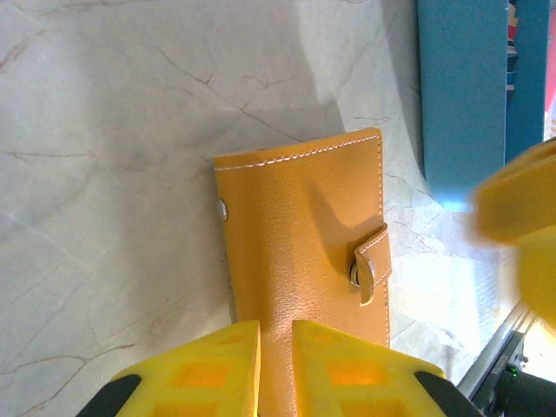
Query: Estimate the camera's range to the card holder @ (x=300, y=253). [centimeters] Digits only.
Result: 10.7
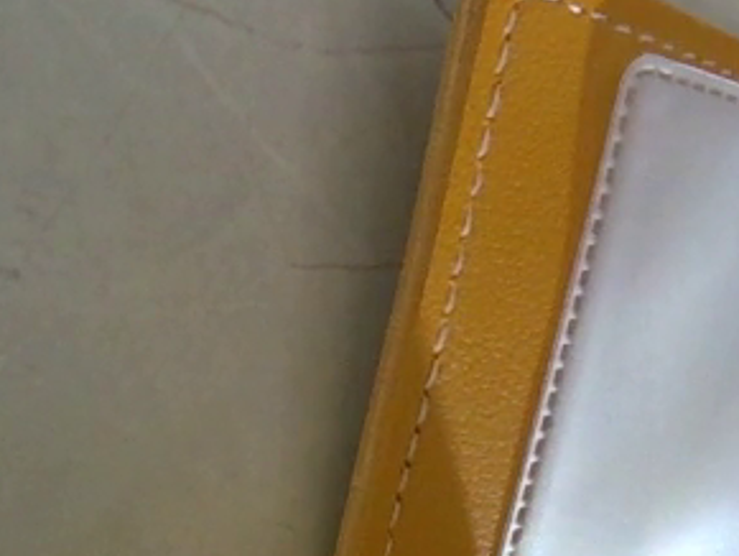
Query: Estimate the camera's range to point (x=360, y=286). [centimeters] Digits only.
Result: 8.0
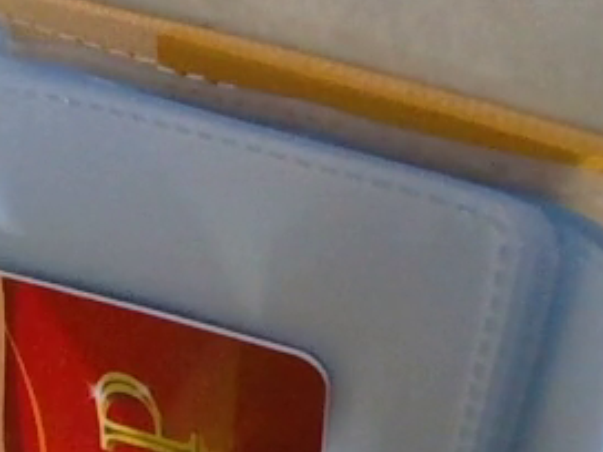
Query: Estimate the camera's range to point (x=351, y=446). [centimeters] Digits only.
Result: 8.0
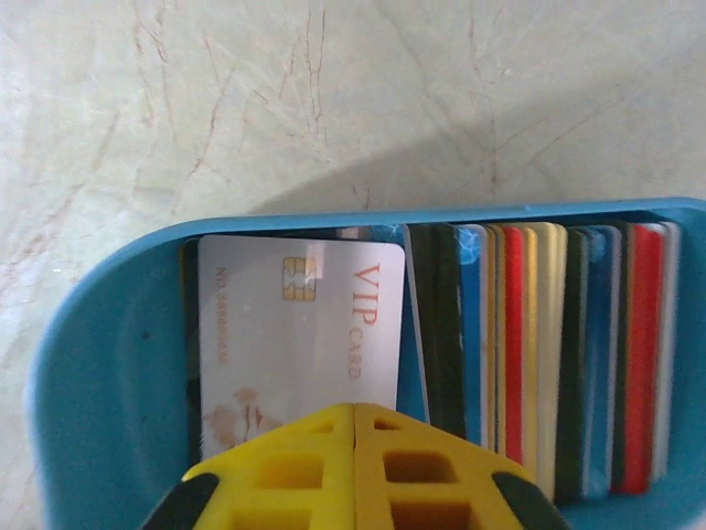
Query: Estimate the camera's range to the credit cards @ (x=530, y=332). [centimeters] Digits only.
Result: 12.1
